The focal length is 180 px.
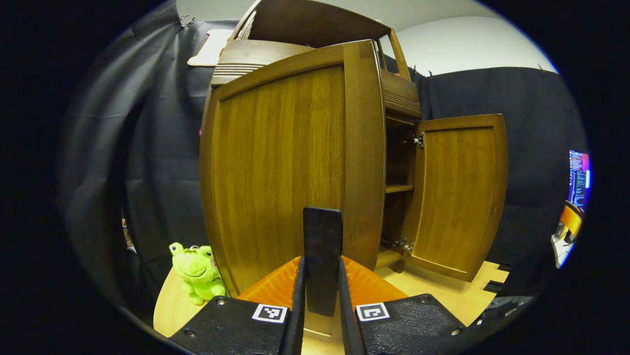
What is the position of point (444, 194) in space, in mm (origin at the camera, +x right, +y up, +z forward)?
(337, -50, 381)

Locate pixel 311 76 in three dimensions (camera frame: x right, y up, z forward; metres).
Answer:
(-0.005, 0.129, 0.173)

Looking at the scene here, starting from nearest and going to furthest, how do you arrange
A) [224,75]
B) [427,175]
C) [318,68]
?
[318,68], [224,75], [427,175]

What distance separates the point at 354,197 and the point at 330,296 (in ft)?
0.34

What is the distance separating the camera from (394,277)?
49.5 centimetres

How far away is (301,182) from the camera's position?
185mm

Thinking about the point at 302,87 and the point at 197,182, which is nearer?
the point at 302,87

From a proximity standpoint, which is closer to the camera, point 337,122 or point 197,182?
point 337,122

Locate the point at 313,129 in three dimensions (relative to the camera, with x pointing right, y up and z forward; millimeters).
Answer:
(-2, 55, 177)

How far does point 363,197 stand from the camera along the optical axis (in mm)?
155

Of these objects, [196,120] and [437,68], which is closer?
[196,120]

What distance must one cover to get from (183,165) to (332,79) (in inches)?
25.67

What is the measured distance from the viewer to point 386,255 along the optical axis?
51.6 cm

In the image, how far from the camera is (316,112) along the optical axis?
175mm

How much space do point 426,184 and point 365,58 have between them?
428 millimetres

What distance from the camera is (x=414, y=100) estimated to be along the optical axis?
0.44 metres

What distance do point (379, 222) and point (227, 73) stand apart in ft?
1.16

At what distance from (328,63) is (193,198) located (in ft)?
2.25

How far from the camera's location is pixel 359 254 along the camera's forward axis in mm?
153

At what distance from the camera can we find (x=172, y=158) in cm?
52.5

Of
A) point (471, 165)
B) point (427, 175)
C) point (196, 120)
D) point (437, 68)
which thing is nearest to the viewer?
point (471, 165)

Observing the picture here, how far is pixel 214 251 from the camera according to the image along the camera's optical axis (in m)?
0.27

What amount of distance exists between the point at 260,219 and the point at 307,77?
0.20 metres
